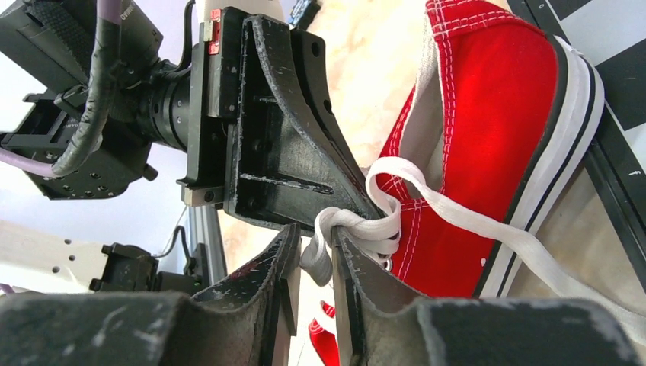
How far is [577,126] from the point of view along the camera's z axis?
0.130 metres

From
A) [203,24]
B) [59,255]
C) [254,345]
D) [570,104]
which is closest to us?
[254,345]

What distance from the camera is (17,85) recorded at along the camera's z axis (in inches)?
21.49

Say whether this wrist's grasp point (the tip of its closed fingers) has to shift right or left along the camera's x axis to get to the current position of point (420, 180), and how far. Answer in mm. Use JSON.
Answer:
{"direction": "right", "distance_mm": 42}

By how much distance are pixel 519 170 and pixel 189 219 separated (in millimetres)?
680

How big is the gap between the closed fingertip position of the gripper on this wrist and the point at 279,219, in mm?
26

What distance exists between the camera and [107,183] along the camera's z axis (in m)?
0.233

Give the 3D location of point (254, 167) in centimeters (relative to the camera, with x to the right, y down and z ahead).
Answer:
(-3.5, -0.9, 16.8)

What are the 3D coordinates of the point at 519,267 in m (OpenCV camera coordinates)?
(0.099, 0.041, 0.165)

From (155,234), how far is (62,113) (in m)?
0.641

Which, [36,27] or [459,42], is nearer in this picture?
[459,42]

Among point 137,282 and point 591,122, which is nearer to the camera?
point 591,122

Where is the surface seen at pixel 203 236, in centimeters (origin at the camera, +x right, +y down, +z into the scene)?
(-21.8, 9.3, 59.4)

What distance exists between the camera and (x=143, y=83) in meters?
0.201

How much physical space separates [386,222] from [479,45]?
0.268ft

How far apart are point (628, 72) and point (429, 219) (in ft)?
0.334

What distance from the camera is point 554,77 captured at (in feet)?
0.420

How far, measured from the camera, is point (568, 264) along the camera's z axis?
0.149 meters

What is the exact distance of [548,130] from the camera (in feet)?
0.423

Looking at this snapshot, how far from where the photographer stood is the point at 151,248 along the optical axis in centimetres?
79.3

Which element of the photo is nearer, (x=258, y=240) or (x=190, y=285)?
(x=258, y=240)

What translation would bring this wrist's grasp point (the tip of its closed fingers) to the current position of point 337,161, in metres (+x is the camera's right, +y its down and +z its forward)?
(0.010, -0.031, 0.000)

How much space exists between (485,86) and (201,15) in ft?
0.435

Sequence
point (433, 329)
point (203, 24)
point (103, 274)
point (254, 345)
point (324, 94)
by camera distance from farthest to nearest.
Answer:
point (103, 274), point (324, 94), point (203, 24), point (254, 345), point (433, 329)

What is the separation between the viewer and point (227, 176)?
0.558 feet

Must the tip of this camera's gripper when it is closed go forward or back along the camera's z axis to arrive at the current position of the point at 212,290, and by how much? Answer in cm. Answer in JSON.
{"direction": "back", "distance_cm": 7.1}

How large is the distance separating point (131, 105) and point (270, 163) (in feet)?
0.350
